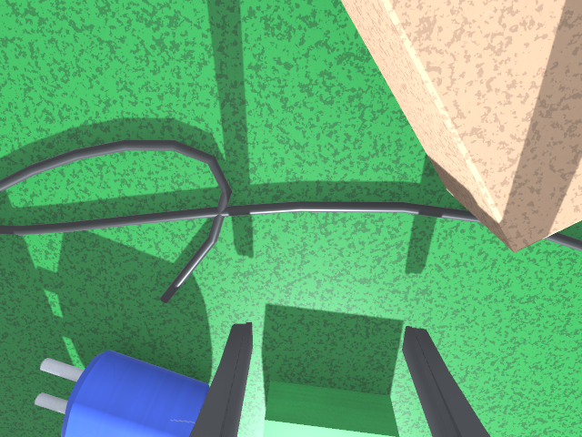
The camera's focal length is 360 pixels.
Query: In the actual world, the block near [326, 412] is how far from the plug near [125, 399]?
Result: approximately 2.8 inches
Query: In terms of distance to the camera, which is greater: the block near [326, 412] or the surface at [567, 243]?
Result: the block near [326, 412]
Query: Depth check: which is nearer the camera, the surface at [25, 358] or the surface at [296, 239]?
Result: the surface at [296, 239]
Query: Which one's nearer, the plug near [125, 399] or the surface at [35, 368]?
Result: the plug near [125, 399]
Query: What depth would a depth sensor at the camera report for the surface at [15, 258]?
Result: approximately 5.1 inches
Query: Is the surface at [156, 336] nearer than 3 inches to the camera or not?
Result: nope
